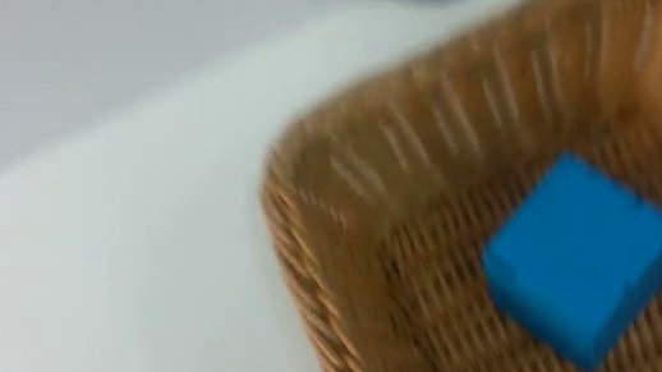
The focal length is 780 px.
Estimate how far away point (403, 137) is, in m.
0.325
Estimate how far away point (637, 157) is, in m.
0.338
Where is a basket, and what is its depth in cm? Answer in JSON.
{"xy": [643, 68], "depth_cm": 32.9}
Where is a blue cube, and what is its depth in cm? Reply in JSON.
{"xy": [578, 260], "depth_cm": 27.4}
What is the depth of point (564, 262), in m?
0.274
